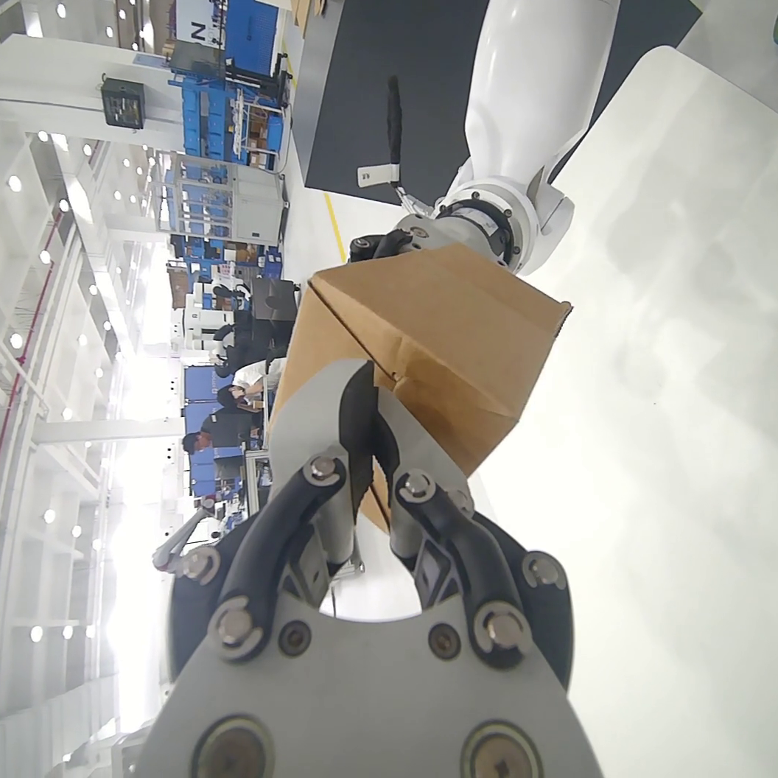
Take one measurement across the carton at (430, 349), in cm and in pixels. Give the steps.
True size ≈ 8.9 cm
Edge pixels: (299, 310), (536, 381)
Apparent size = sqrt((536 - 299)^2 + (381 - 310)^2) = 247 px
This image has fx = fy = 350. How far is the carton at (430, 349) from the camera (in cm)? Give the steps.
Distance = focal length * true size / apparent size = 350 * 8.9 / 247 = 12.6 cm
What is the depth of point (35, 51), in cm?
424.9
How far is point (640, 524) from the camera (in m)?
0.413
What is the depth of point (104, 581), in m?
5.250
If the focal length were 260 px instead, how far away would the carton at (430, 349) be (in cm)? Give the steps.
Distance = focal length * true size / apparent size = 260 * 8.9 / 247 = 9.4 cm
